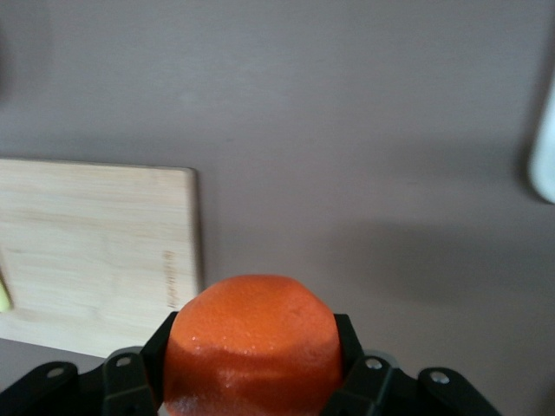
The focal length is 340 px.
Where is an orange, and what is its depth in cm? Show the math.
Pixel: (253, 350)
Endpoints: (167, 345), (339, 345)
Apparent size = 339 - 167 = 172 px
Physical size ≈ 6.7 cm
Depth = focal length · physical size / apparent size = 340 · 6.7 / 172 = 13.2 cm
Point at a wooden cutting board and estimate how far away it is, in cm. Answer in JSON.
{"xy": [99, 246], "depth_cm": 36.1}
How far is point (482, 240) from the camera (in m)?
0.291
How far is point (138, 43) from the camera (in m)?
0.304
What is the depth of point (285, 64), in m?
0.284
